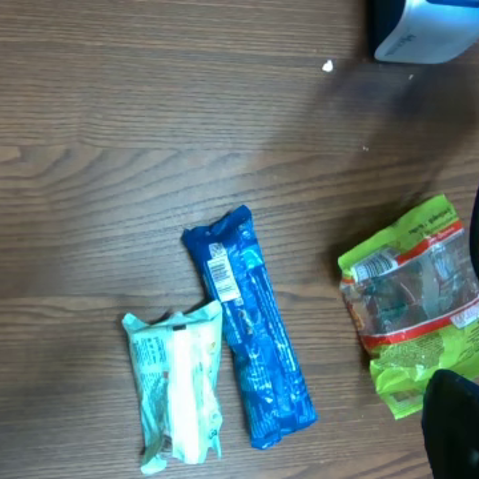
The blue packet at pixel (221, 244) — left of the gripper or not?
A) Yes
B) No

B) No

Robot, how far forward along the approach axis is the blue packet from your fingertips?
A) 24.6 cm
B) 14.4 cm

A) 24.6 cm

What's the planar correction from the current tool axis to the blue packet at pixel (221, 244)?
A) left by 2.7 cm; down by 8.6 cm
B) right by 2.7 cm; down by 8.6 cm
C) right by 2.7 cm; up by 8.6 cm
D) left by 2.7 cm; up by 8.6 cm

B) right by 2.7 cm; down by 8.6 cm

